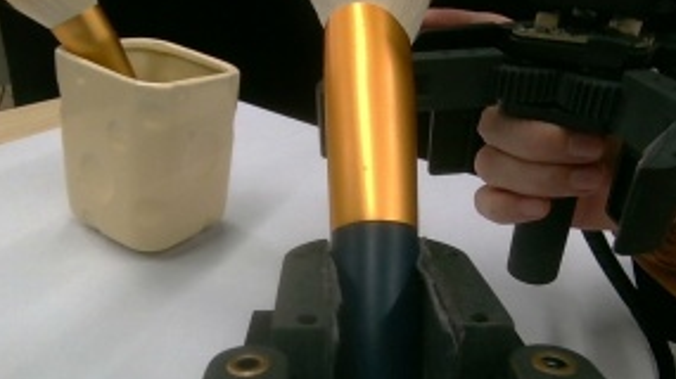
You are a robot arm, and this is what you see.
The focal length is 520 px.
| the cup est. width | 10 cm |
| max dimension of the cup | 14 cm |
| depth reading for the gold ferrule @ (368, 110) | 9 cm |
